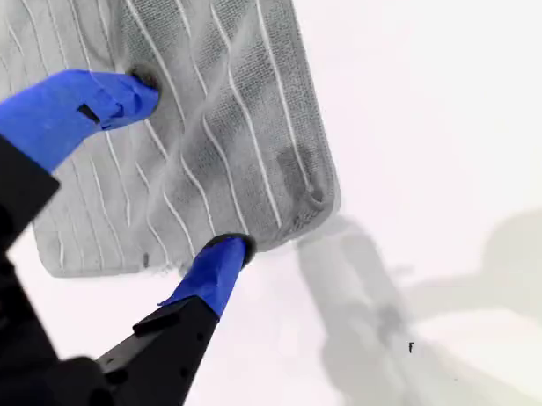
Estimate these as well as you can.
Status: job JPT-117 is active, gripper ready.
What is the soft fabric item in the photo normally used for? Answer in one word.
Wiping

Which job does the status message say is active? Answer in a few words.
JPT-117

What is the distance between the camera and the cloth at <208, 123>? Round it.
0.21 meters

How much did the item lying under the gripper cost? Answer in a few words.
Can't tell from the photo

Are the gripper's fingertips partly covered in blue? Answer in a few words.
Yes, they are blue

